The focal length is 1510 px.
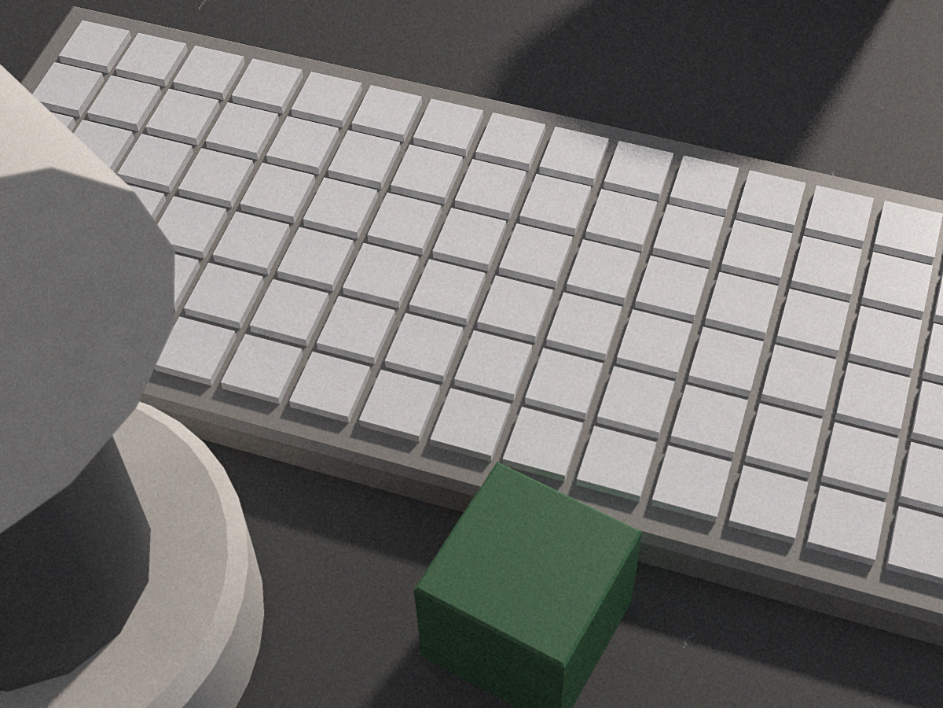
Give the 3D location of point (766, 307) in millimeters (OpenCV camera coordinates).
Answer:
(78, -12, 398)

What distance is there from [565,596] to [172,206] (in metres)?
0.168

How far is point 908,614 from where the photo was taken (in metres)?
0.352

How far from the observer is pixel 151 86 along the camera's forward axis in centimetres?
44.9

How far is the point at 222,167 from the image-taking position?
1.412 ft

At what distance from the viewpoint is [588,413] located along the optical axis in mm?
384

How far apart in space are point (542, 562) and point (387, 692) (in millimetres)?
54

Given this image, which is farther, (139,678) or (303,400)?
(303,400)

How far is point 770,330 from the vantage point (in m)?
0.398

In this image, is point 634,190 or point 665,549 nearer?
point 665,549

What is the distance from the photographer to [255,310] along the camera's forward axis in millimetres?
405

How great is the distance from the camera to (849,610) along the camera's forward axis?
359 millimetres

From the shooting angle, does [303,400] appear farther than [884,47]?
No

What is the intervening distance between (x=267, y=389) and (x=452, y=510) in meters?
0.056

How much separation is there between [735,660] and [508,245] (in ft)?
0.415

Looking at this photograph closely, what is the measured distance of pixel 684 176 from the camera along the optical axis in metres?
0.425

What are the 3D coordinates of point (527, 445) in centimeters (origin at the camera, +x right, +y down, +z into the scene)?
(1.4, 2.3, 37.5)
